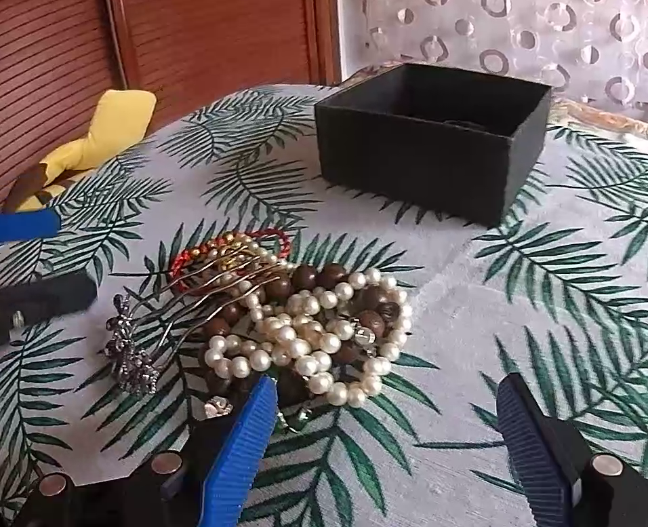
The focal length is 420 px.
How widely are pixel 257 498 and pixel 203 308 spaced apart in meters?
0.104

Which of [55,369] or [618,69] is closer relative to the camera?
[55,369]

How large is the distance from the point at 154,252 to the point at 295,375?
14.9 centimetres

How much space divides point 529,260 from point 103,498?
0.210 metres

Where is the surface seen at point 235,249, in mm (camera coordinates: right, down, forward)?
(-47, -7, 216)

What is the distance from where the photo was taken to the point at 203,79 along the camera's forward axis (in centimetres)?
101.9

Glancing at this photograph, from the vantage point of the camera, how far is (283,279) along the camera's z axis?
0.198 metres

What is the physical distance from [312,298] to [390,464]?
7.9 cm

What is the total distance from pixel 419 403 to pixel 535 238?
12.5 centimetres

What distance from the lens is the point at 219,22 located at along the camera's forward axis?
38.75 inches

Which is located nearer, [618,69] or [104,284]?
[104,284]

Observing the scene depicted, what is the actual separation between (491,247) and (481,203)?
26mm

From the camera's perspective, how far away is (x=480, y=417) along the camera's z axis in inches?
5.54

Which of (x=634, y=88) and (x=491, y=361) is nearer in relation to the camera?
(x=491, y=361)

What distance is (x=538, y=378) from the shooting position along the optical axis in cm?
14.8

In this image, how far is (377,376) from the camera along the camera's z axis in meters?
0.153

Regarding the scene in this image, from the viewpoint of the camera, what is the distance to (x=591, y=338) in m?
0.157

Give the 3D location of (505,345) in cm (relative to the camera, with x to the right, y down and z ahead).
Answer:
(7.7, 3.5, 16.4)

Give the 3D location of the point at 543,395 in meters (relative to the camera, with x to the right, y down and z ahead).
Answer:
(0.085, 0.052, 0.142)

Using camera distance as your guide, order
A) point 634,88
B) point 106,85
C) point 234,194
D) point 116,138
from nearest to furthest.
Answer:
point 234,194 < point 116,138 < point 106,85 < point 634,88

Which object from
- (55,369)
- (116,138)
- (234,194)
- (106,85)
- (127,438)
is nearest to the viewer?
(127,438)

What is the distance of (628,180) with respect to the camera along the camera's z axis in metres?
0.253

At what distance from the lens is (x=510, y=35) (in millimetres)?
1686
